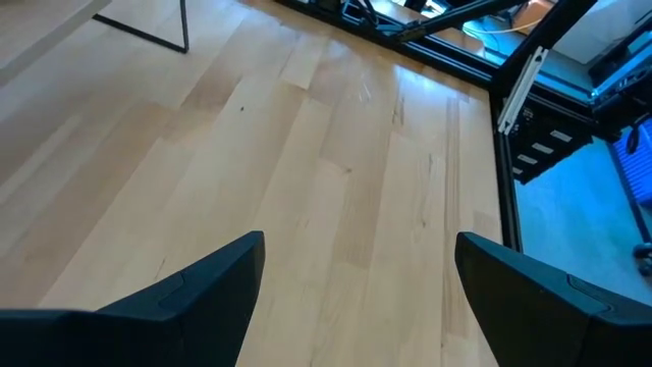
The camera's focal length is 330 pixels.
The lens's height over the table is 34.2 centimetres.
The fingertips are 24.6 centimetres off the table.
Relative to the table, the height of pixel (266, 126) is 0.0 centimetres.
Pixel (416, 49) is 1.6 centimetres above the table.
